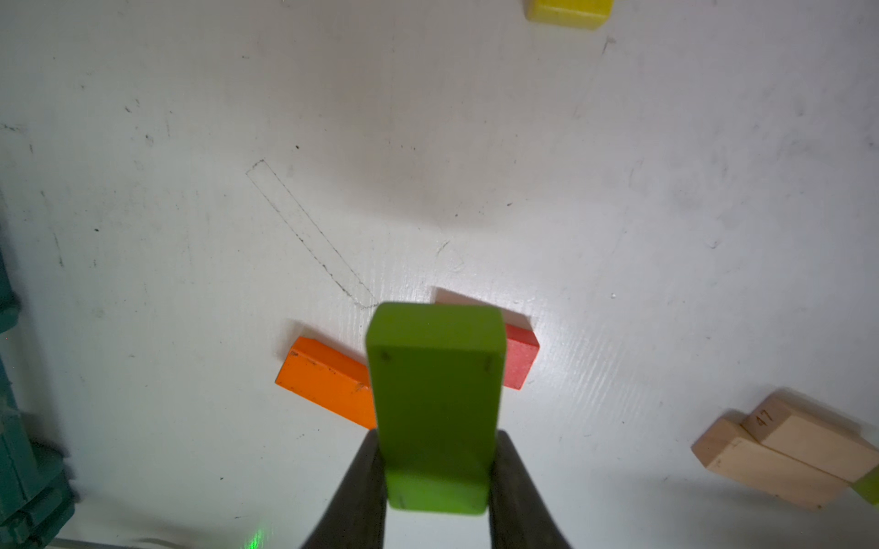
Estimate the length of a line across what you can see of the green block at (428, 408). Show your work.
Real size ≈ 2.9 cm
Edges: (375, 406), (497, 411)
Apparent size = sqrt((497 - 375)^2 + (411 - 406)^2) = 122 px
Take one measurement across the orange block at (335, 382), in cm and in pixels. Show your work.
Real size ≈ 3.2 cm
Edges: (323, 407), (348, 357)
Apparent size = sqrt((348 - 323)^2 + (407 - 357)^2) = 56 px
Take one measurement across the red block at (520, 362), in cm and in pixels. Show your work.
Real size ≈ 3.1 cm
Edges: (520, 388), (522, 328)
Apparent size = sqrt((522 - 520)^2 + (388 - 328)^2) = 60 px
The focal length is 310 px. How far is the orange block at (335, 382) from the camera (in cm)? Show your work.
Distance = focal length * real size / apparent size = 310 * 3.2 / 56 = 17.7 cm
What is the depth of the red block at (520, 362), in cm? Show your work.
Distance = focal length * real size / apparent size = 310 * 3.1 / 60 = 16.0 cm
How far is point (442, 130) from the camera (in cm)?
14.0
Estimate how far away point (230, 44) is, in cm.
13.1
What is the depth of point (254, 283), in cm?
17.1
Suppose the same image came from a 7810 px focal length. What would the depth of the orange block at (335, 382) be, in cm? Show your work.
Distance = focal length * real size / apparent size = 7810 * 3.2 / 56 = 446.3 cm
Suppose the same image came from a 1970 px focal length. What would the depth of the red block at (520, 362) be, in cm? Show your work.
Distance = focal length * real size / apparent size = 1970 * 3.1 / 60 = 101.8 cm
